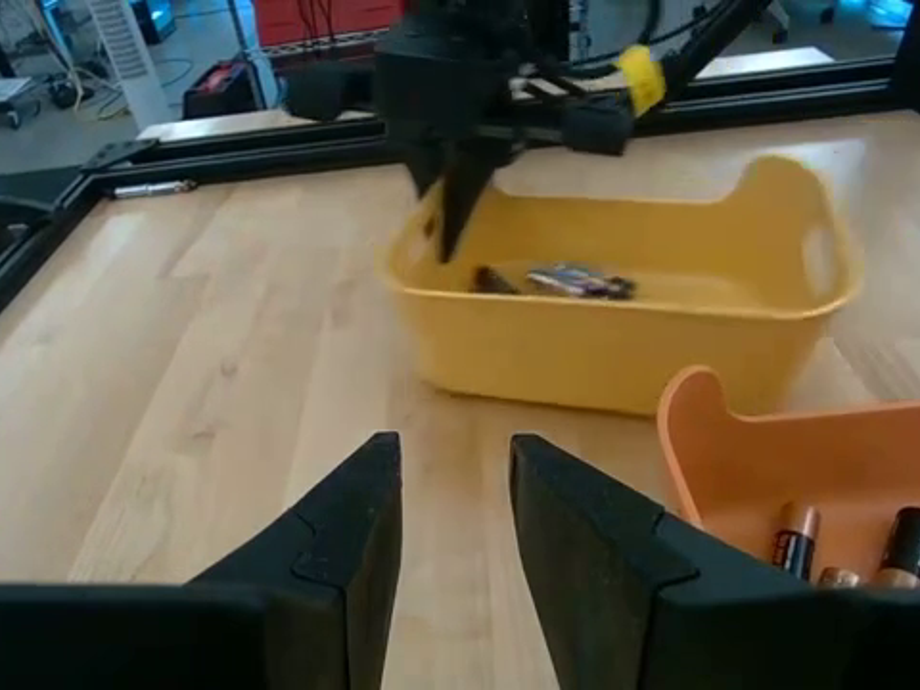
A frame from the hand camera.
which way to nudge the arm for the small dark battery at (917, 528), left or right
right
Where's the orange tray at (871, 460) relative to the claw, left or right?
right
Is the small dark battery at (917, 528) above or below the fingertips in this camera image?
below
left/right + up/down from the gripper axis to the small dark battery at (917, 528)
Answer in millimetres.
right by 174 millimetres and down by 82 millimetres
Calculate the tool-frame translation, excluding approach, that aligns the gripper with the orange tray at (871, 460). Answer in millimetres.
right by 167 millimetres and down by 65 millimetres
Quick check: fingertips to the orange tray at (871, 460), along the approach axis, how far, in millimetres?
112 millimetres
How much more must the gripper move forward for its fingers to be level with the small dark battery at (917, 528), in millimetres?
93 millimetres
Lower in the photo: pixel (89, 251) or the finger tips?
the finger tips
